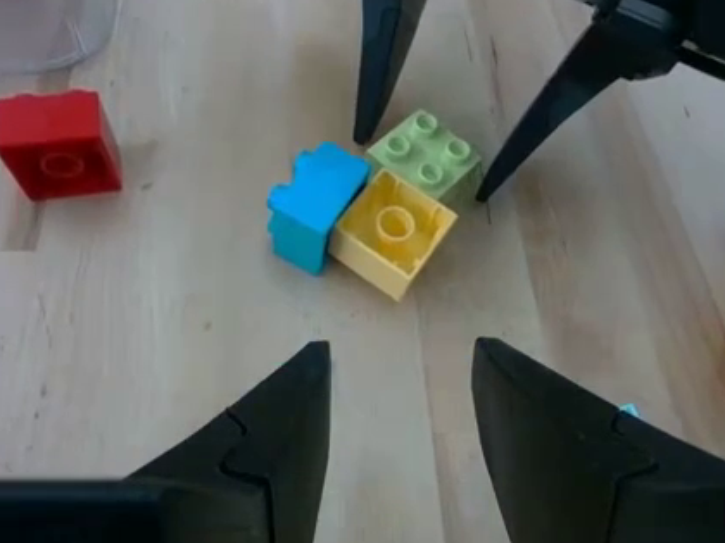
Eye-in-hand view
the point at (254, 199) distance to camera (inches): 8.3
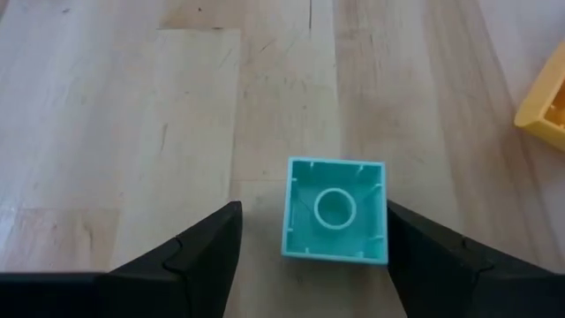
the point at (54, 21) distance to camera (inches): 5.9
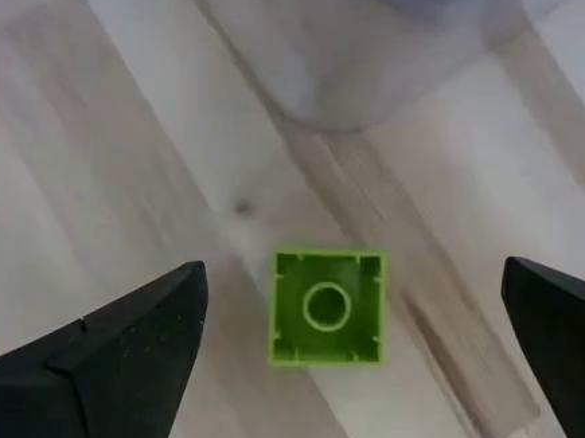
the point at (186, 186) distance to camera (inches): 5.7
